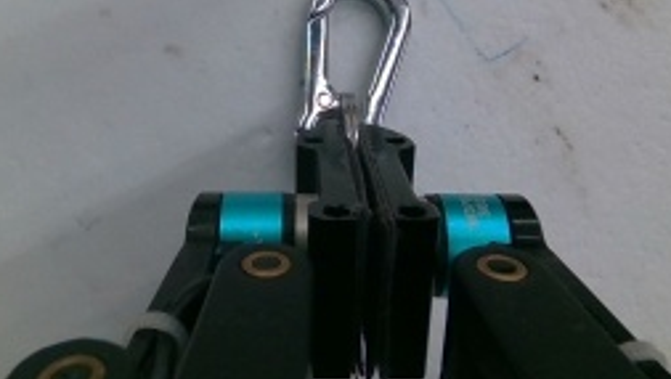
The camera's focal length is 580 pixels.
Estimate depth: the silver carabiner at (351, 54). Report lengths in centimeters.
13.1

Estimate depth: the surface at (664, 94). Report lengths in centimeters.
14.9

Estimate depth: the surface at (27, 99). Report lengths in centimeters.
11.4

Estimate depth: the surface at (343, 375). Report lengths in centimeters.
8.6

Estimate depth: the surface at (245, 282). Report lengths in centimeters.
7.0

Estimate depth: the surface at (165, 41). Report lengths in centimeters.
12.1

